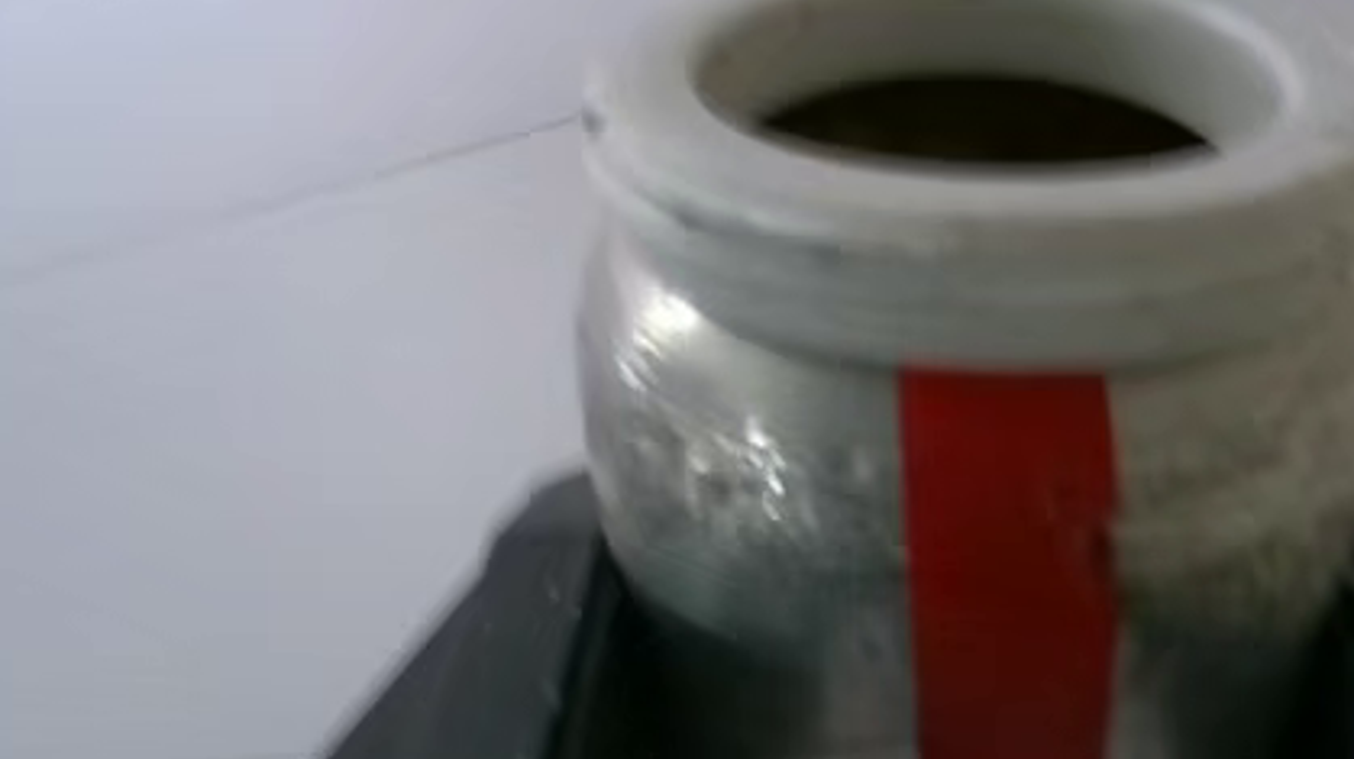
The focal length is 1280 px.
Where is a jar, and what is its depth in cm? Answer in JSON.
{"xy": [974, 376], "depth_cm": 5.8}
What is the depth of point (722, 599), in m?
0.062
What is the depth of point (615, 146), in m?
0.061
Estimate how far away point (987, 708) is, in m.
0.062
